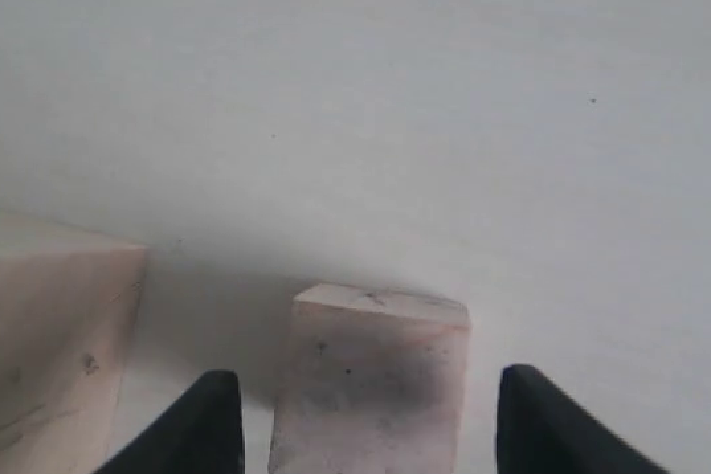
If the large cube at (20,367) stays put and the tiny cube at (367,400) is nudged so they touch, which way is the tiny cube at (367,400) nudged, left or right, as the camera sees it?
left
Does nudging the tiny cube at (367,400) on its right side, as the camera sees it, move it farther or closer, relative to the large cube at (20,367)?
closer
